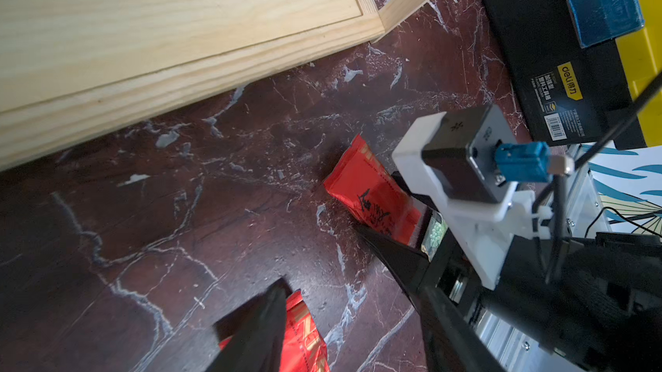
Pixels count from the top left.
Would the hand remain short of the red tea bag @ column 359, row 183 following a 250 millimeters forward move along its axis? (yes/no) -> no
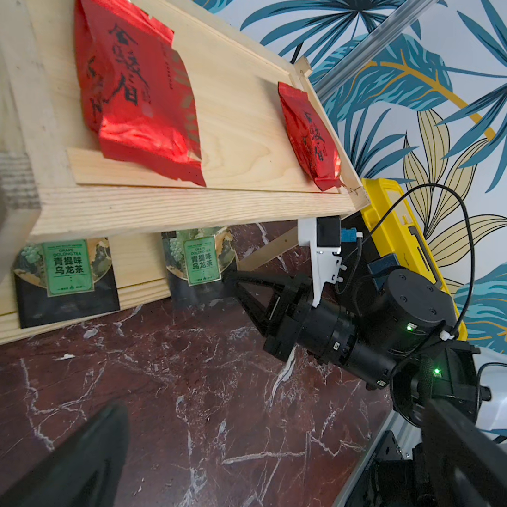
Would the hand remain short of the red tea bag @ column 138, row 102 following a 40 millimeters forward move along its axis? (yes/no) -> yes
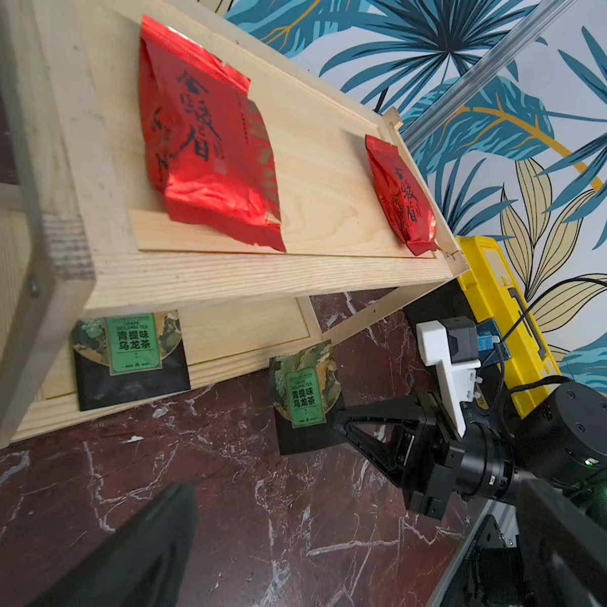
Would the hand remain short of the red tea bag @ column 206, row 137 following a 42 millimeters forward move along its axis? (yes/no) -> yes
